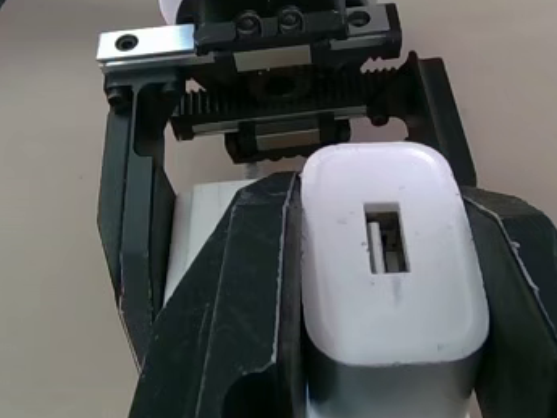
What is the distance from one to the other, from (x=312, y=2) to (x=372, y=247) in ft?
0.268

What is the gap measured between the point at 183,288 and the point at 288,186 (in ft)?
0.086

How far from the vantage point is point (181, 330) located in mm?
65

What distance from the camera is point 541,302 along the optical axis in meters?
0.066

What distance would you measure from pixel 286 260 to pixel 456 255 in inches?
0.95

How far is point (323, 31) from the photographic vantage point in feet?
0.473

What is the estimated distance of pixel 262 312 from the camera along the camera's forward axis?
0.213ft

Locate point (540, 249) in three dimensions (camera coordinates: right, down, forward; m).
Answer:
(0.030, 0.005, 0.073)

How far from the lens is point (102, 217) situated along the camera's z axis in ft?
0.465

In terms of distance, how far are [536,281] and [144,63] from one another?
0.116 metres

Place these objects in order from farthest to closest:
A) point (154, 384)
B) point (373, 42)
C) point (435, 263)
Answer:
point (373, 42)
point (435, 263)
point (154, 384)

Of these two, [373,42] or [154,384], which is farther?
[373,42]

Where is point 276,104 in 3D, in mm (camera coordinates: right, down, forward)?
(0, -27, 164)

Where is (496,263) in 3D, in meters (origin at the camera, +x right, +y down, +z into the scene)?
(0.026, 0.007, 0.076)

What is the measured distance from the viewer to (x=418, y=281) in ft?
0.263

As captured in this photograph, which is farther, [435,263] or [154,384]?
[435,263]

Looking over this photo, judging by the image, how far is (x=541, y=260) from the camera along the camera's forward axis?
7.1 centimetres

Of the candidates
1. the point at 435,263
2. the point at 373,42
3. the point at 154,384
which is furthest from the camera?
the point at 373,42

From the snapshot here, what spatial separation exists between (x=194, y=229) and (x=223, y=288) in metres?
0.072

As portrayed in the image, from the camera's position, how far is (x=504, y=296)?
0.239 ft

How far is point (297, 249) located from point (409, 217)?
1.8cm

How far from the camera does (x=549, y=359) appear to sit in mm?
63
